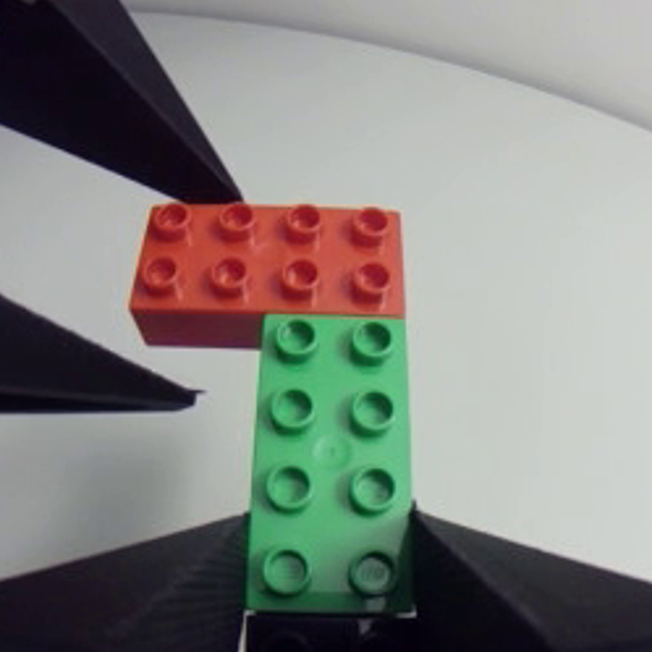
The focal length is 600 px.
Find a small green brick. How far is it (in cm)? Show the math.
Position in the image: (328, 464)
Edge pixels: (255, 463), (409, 463)
Apparent span = 409 - 255 = 154 px
Physical span ≈ 3.2 cm
Distance from the camera = focal length × physical span / apparent span = 600 × 3.2 / 154 = 12.5 cm
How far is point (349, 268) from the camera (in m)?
0.14
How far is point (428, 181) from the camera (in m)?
0.48
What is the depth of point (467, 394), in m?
0.34
